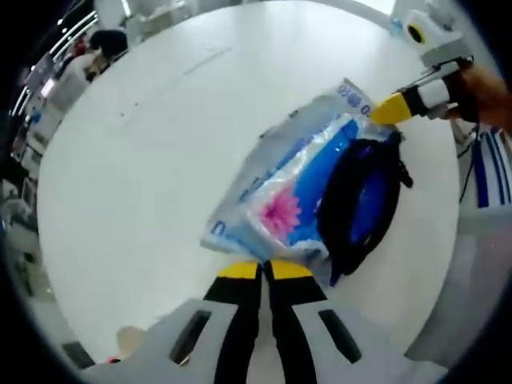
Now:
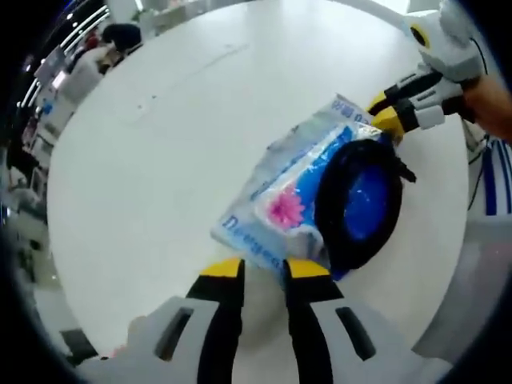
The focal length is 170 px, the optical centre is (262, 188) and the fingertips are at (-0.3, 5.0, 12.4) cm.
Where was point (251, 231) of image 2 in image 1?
[242, 236]
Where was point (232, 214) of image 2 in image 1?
[219, 218]
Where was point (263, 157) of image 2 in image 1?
[255, 147]
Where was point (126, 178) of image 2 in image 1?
[115, 184]
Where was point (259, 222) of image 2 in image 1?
[250, 226]
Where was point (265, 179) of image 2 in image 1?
[257, 175]
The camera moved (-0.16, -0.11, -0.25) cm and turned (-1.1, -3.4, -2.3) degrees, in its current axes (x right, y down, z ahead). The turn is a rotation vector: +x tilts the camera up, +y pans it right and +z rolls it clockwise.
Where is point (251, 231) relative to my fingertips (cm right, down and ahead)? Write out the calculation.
Same point in image 1: (242, 236)
Lens distortion: small
With the camera's turn undone = (242, 236) rotated by (1.1, 3.4, 2.3) degrees = (250, 232)
Disparity in x = 250 − 251 = -1 px, too small to triangulate
Depth ≈ 13.4 cm
Right of the camera = (x − centre x) × depth ÷ focal length = (251 − 262) × 13.4 ÷ 170 = -0.9 cm
Down from the camera = (y − centre y) × depth ÷ focal length = (231 − 188) × 13.4 ÷ 170 = 3.4 cm
From the fingertips = (right, down, depth) − fingertips = (-0.9, 3.4, 13.4) − (-0.3, 5.0, 12.4) = (-0.6, -1.6, 1.0) cm
Would the fingertips close on that exact spot? maybe
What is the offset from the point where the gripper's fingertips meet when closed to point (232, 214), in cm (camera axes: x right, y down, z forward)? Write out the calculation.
Same point in image 1: (219, 218)
Lens distortion: small
With the camera's turn undone = (219, 218) rotated by (1.1, 3.4, 2.3) degrees = (229, 213)
Disparity in x = 229 − 232 = -3 px, too small to triangulate
Depth ≈ 14.5 cm
Right of the camera = (x − centre x) × depth ÷ focal length = (232 − 262) × 14.5 ÷ 170 = -2.6 cm
Down from the camera = (y − centre y) × depth ÷ focal length = (214 − 188) × 14.5 ÷ 170 = 2.2 cm
From the fingertips = (right, down, depth) − fingertips = (-2.6, 2.2, 14.5) − (-0.3, 5.0, 12.4) = (-2.3, -2.8, 2.1) cm
Would the fingertips close on that exact spot? no
